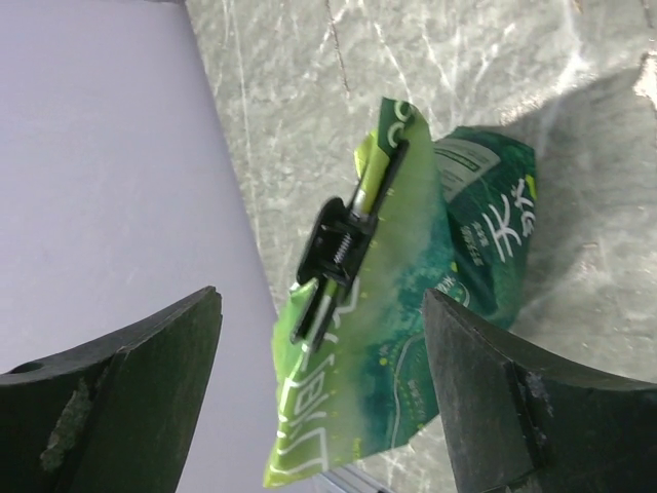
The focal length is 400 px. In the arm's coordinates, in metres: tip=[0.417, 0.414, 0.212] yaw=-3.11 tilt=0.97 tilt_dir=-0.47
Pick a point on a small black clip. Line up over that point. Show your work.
Small black clip: pixel (343, 231)
Where the gripper would land: (567, 189)
Offset right in the picture ≈ -0.009 m
Offset up in the picture ≈ 0.017 m (measured in the arm's xy plane; from this camera angle, the point appears below the landing spot)
Picture right, in the arm's axes = (cos(yaw), sin(yaw)) = (cos(-3.11), sin(-3.11)) = (-1.000, -0.032)
Picture up, in the arm's axes = (-sin(yaw), cos(yaw)) = (0.032, -1.000)
Move = offset right × picture right + offset up × picture up = -0.009 × (-1.000, -0.032) + 0.017 × (0.032, -1.000) = (0.010, -0.017) m
Goal = tip + move = (0.417, 0.414) + (0.010, -0.017) = (0.427, 0.397) m
Distance to move = √(0.010² + (-0.017)²) = 0.01972 m
Lined up to begin with (within 0.02 m)? 0.01972 < 0.02, so yes
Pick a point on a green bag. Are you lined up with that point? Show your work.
Green bag: pixel (453, 235)
Where the gripper would land: (567, 189)
Offset right in the picture ≈ -0.011 m
Offset up in the picture ≈ -0.008 m
Picture right, in the arm's axes = (cos(yaw), sin(yaw)) = (cos(-3.11), sin(-3.11)) = (-1.000, -0.032)
Picture up, in the arm's axes = (-sin(yaw), cos(yaw)) = (0.032, -1.000)
Move = offset right × picture right + offset up × picture up = -0.011 × (-1.000, -0.032) + (-0.008) × (0.032, -1.000) = (0.011, 0.008) m
Goal = tip + move = (0.417, 0.414) + (0.011, 0.008) = (0.428, 0.422) m
Distance to move = √(0.011² + 0.008²) = 0.014 m
Lined up (within 0.02 m)? 0.014 < 0.02, so yes
